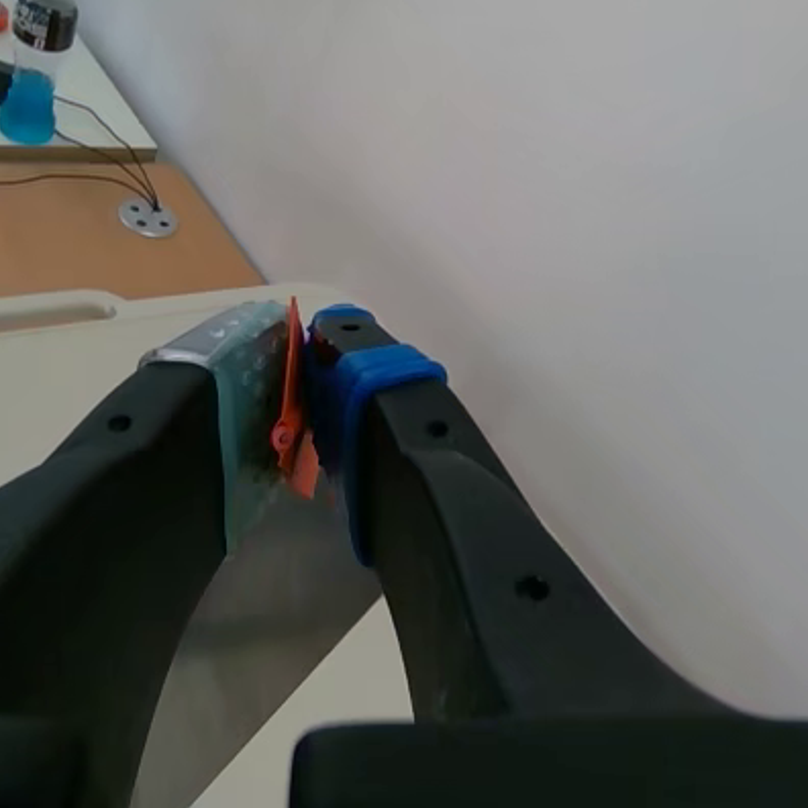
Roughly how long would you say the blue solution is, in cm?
Roughly 9.3 centimetres.
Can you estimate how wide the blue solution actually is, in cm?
Roughly 6.3 centimetres.
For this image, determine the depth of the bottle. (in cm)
Roughly 90.9 centimetres.
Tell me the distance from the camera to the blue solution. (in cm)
Roughly 100.3 centimetres.
